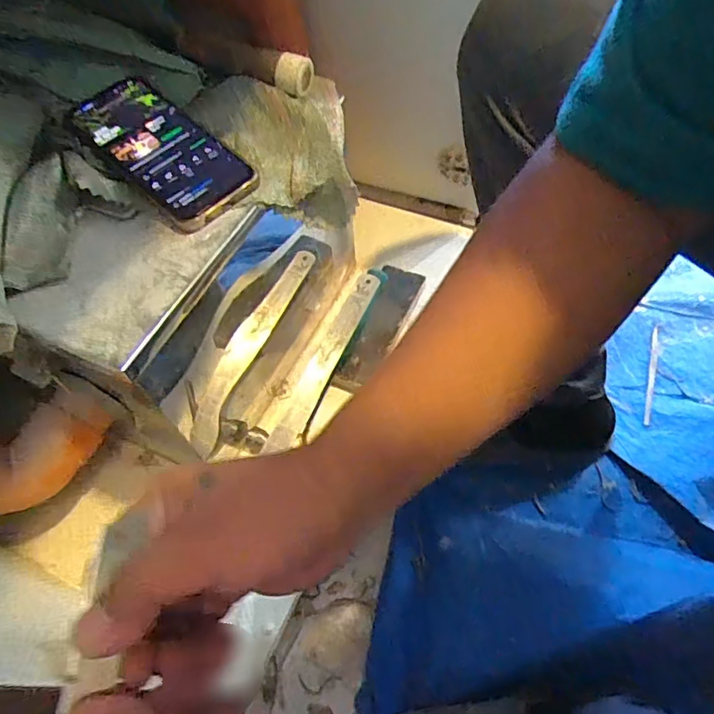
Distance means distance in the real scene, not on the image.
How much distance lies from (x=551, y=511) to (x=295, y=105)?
525 millimetres

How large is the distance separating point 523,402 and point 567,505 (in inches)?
16.50

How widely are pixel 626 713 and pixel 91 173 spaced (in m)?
0.615

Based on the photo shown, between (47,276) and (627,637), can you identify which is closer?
(47,276)

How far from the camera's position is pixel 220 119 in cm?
46.7

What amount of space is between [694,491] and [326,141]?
0.553 metres

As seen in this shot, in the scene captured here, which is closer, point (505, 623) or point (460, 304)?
point (460, 304)

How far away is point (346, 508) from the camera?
237mm

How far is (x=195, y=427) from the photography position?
22.59 inches

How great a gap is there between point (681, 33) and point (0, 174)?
439mm

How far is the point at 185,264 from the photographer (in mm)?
398

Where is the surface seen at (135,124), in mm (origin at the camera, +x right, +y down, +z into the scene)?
(-190, -200, 456)

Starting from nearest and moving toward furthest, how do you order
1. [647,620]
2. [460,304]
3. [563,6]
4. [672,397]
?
[460,304] < [563,6] < [647,620] < [672,397]

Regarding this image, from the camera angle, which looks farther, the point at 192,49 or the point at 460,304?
the point at 192,49

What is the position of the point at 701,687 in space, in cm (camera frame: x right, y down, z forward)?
(34.4, 33.0, 53.0)

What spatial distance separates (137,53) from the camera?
484 mm

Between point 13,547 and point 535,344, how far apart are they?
535mm

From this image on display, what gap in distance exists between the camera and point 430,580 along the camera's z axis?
1.936 feet

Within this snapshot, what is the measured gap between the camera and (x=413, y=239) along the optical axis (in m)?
0.726

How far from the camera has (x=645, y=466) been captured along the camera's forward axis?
2.086ft

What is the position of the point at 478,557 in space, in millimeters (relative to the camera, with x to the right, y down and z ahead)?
(138, 227, 599)

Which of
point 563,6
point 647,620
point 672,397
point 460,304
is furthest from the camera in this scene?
point 672,397

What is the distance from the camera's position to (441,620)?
1.867 feet
